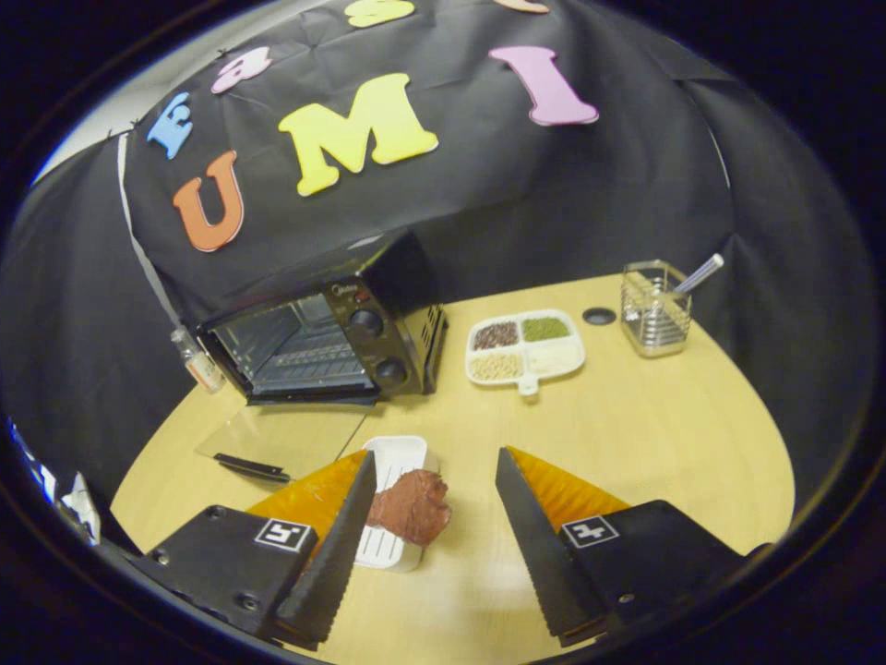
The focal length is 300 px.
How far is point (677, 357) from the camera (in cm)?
28.0
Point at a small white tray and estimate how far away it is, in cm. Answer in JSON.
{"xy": [386, 552], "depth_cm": 18.5}
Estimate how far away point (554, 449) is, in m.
0.250
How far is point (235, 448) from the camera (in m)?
0.362
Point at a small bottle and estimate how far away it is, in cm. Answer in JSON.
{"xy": [201, 368], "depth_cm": 52.8}
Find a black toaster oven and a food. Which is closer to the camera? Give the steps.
Black toaster oven: pixel (329, 333), depth ≈ 53.6 cm
Food: pixel (500, 366), depth ≈ 36.5 cm
Depths: 36.5 < 53.6
Answer: food
